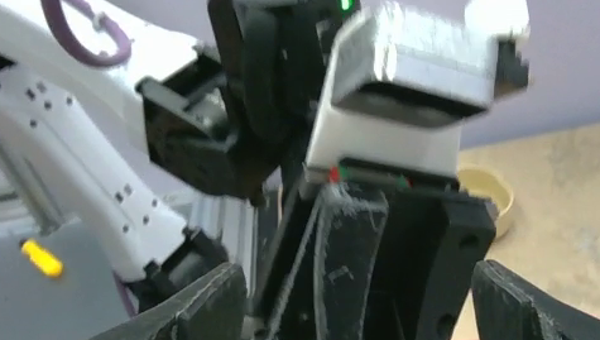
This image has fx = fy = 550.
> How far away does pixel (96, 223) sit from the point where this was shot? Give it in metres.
Roughly 0.483 m.
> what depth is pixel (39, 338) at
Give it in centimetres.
Roughly 66.5 cm.
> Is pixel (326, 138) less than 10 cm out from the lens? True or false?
False.
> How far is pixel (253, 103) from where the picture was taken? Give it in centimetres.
Roughly 25.8 cm.
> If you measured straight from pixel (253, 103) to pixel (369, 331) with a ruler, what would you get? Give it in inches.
Roughly 4.5 in.
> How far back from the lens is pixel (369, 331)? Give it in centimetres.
Roughly 21.8 cm.
